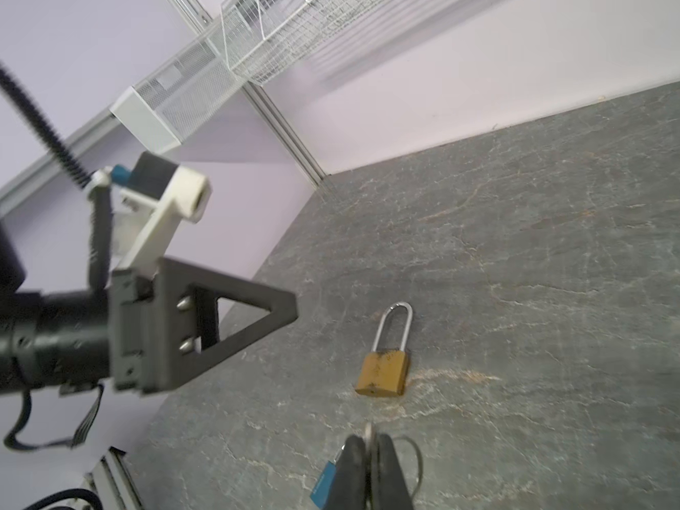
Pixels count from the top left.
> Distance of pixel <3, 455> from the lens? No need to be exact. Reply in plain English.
Close to 60 centimeters.
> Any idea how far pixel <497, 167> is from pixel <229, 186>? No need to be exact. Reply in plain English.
Close to 59 centimeters.
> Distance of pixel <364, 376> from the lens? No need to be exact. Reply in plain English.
It's about 39 centimeters away.
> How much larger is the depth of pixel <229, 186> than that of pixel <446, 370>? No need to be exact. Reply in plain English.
It's 48 centimeters deeper.
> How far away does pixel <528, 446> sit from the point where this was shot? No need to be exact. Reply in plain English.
I'd estimate 26 centimeters.
